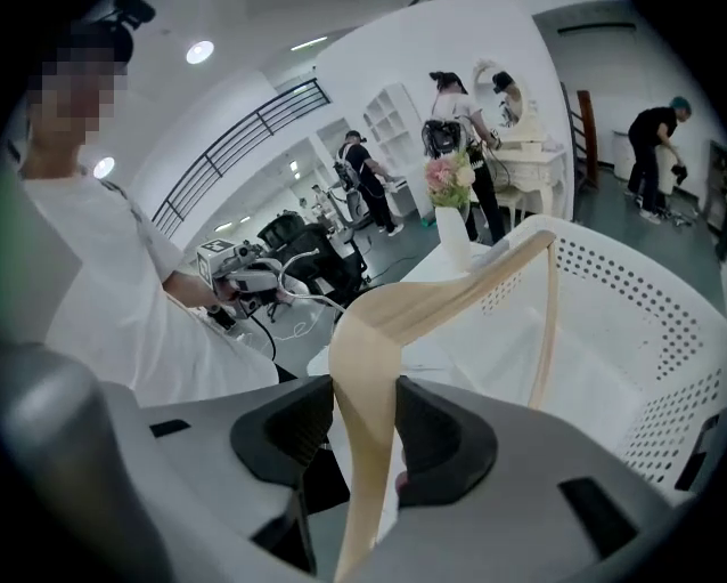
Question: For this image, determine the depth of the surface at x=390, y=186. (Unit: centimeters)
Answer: 227.9 cm

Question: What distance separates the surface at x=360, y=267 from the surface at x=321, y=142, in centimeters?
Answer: 371.6 cm

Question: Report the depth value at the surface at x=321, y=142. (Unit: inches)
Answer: 124.6 in

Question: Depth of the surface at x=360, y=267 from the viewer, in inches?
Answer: 60.2 in

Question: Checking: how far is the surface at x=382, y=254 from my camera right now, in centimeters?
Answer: 232.7 cm

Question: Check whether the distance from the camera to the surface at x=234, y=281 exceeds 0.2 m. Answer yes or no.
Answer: yes

